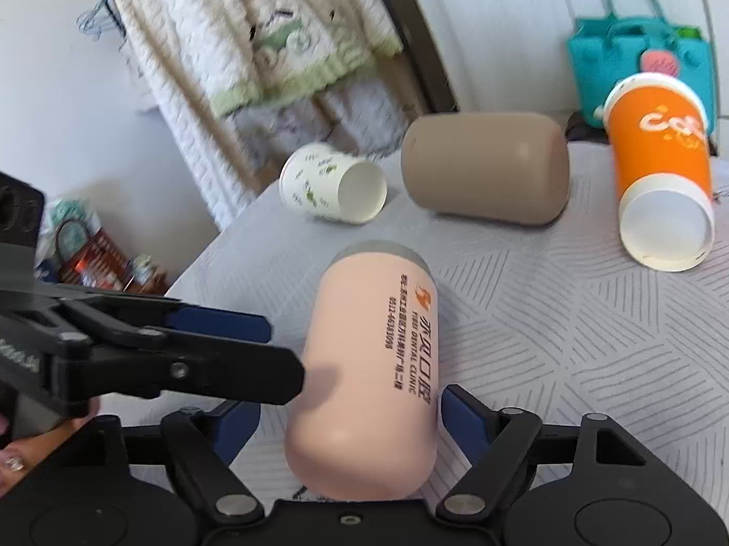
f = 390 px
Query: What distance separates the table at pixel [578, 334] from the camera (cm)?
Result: 16.7cm
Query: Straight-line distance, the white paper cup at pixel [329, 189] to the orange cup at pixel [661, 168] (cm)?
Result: 23.4cm
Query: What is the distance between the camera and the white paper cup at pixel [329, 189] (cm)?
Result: 29.3cm
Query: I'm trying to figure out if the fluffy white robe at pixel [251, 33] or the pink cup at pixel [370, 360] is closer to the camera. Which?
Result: the pink cup
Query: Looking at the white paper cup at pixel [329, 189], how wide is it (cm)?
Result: 5.8cm
